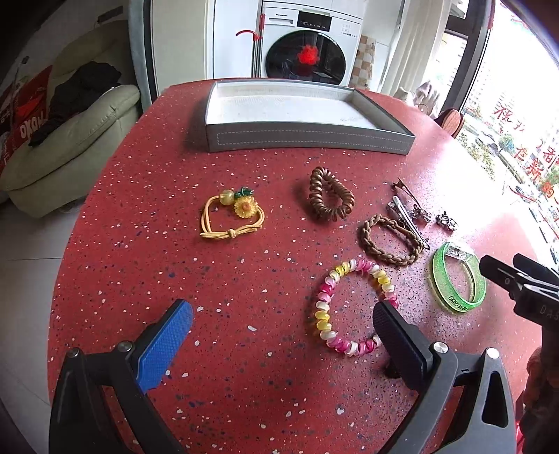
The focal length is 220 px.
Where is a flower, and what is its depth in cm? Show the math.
Location: (245, 205)
Edges: (234, 207), (257, 206)
Apparent size = sqrt((257 - 234)^2 + (207 - 206)^2) = 23 px
Real size: about 1.9 cm
Distance from the camera = focal length * real size / apparent size = 220 * 1.9 / 23 = 18.2 cm
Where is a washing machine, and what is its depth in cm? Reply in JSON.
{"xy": [299, 56], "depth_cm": 93.2}
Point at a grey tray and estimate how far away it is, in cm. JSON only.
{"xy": [247, 112], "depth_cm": 29.3}
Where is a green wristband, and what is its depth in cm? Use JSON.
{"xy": [453, 300], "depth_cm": 13.9}
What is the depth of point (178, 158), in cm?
22.1
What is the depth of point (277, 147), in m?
0.241
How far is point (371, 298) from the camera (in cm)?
14.7
